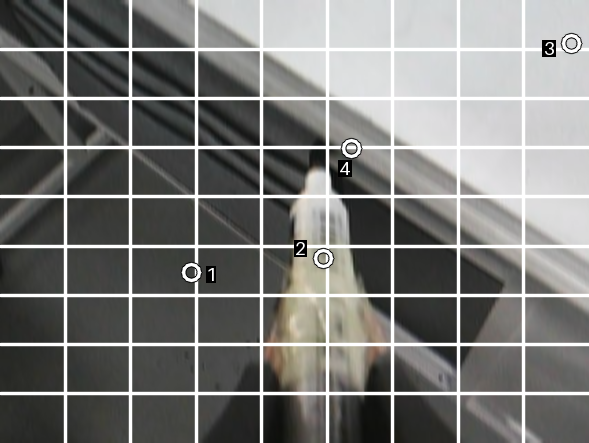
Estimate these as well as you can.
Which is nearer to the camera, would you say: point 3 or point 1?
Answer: point 3
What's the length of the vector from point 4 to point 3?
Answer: 10.4cm
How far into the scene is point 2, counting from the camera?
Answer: 14.1cm
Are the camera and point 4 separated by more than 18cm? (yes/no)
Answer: yes
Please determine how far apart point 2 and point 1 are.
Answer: 107.7cm
